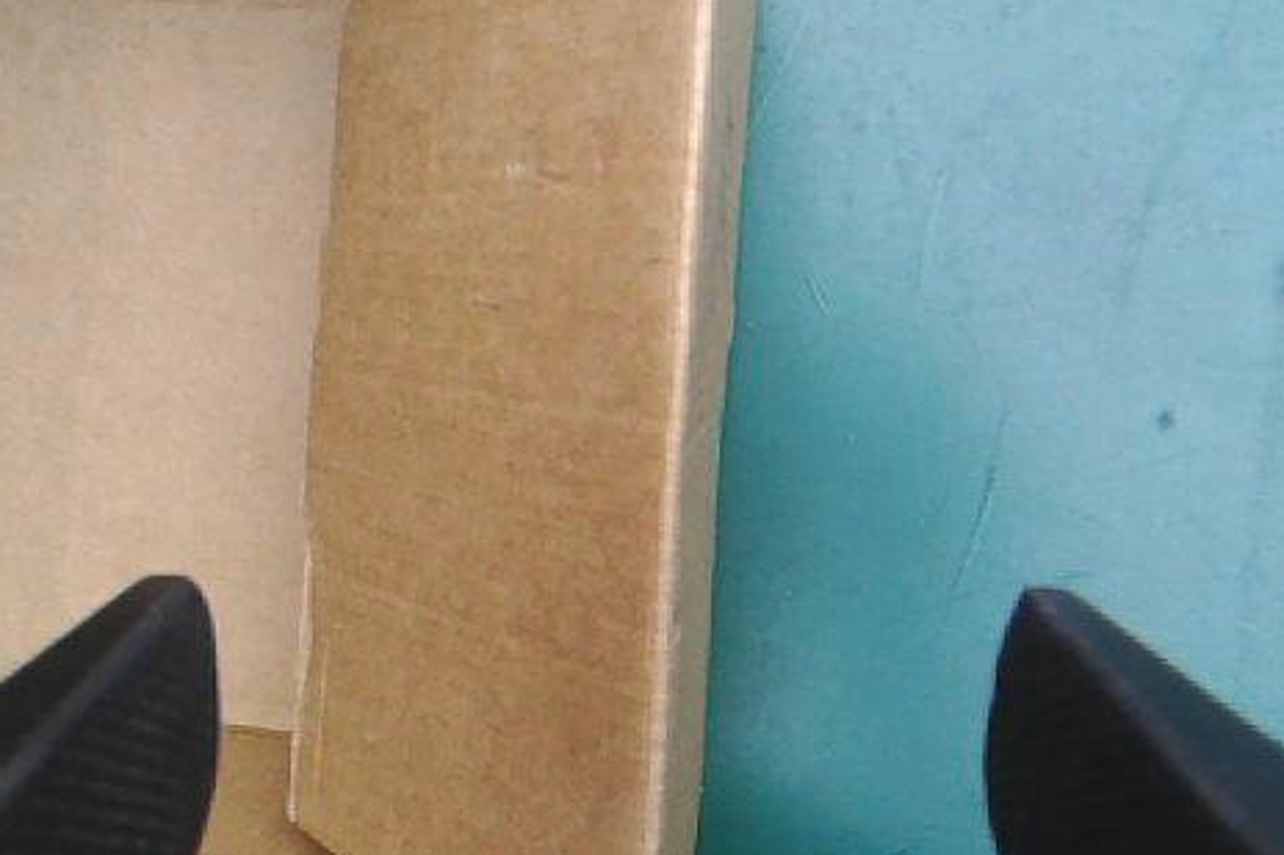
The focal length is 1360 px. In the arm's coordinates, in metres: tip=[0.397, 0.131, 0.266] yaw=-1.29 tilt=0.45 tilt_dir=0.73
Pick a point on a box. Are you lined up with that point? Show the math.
Box: at (244, 100)
Where the gripper would land: (760, 501)
Error right in the image ~ -0.121 m
Error up in the image ~ 0.089 m
Image right, in the arm's axes = (cos(yaw), sin(yaw)) = (cos(-1.29), sin(-1.29)) = (0.277, -0.961)
Image up, in the arm's axes = (-sin(yaw), cos(yaw)) = (0.961, 0.277)
Move = error right * image right + error up * image up = -0.121 * (0.277, -0.961) + 0.089 * (0.961, 0.277) = (0.052, 0.141) m
Goal = tip + move = (0.397, 0.131) + (0.052, 0.141) = (0.449, 0.272) m
Length of the move = sqrt(0.052**2 + 0.141**2) = 0.150 m
Lined up (within 0.02 m)? 0.150 >= 0.02, so no
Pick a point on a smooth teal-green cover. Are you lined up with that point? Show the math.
Smooth teal-green cover: at (1111, 239)
Where the gripper would land: (760, 501)
Error right in the image ~ 0.072 m
Error up in the image ~ 0.057 m
Image right, in the arm's axes = (cos(yaw), sin(yaw)) = (cos(-1.29), sin(-1.29)) = (0.277, -0.961)
Image up, in the arm's axes = (-sin(yaw), cos(yaw)) = (0.961, 0.277)
Move = error right * image right + error up * image up = 0.072 * (0.277, -0.961) + 0.057 * (0.961, 0.277) = (0.075, -0.053) m
Goal = tip + move = (0.397, 0.131) + (0.075, -0.053) = (0.472, 0.078) m
Length of the move = sqrt(0.075**2 + (-0.053)**2) = 0.092 m
Lined up (within 0.02 m)? 0.092 >= 0.02, so no
